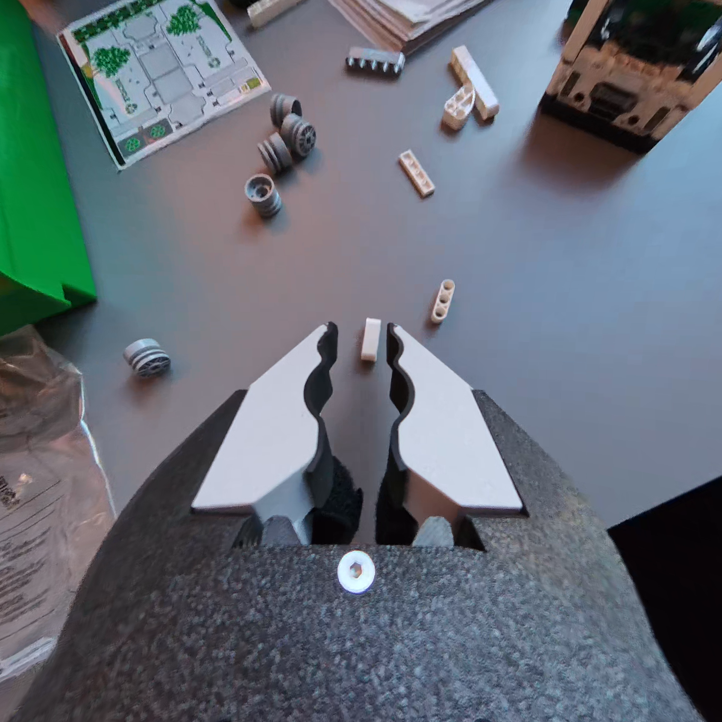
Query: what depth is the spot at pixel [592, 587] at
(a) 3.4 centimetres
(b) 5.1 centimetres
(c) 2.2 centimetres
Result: b
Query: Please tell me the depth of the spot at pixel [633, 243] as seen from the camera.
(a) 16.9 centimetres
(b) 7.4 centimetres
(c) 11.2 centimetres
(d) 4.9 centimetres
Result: a
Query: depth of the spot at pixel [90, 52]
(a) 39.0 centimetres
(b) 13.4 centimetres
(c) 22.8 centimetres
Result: c
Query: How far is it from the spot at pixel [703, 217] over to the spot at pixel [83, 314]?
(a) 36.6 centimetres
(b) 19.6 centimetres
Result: a
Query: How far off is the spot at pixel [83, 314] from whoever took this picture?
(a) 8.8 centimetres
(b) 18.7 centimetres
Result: b
